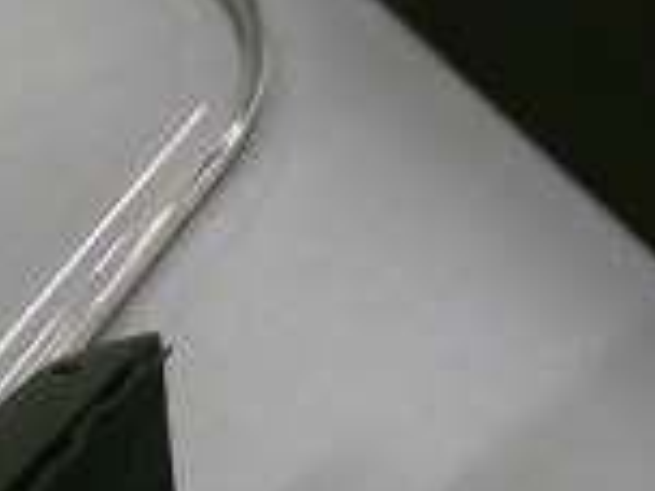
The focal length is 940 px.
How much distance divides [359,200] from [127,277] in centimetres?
3.9

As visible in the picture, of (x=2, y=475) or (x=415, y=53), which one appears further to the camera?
(x=415, y=53)

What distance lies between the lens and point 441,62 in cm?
17.2

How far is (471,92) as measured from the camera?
16.9cm

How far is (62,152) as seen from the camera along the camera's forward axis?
16.1 cm

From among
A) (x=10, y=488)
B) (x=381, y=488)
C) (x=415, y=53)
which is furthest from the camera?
(x=415, y=53)

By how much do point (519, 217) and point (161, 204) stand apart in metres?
0.06

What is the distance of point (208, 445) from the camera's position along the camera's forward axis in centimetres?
13.5

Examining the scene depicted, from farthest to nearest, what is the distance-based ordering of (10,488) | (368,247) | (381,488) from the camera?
(368,247) > (381,488) > (10,488)

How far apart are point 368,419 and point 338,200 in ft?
0.13

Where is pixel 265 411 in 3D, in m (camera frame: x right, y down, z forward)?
(-0.009, 0.024, 0.138)

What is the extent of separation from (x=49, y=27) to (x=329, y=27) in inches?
1.91

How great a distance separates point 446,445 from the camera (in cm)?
13.5

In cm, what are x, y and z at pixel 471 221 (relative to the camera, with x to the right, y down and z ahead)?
(2.4, -0.4, 15.5)

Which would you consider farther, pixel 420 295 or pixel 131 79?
pixel 131 79

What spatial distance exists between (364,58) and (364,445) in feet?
0.24

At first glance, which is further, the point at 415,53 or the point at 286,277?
the point at 415,53

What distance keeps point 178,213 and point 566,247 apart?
0.06 m

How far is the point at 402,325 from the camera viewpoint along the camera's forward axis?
145mm

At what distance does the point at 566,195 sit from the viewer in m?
0.16

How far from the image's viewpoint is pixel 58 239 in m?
0.15

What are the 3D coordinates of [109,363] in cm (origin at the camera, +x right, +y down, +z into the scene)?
(-1.9, 1.1, 8.7)

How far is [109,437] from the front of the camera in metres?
0.08
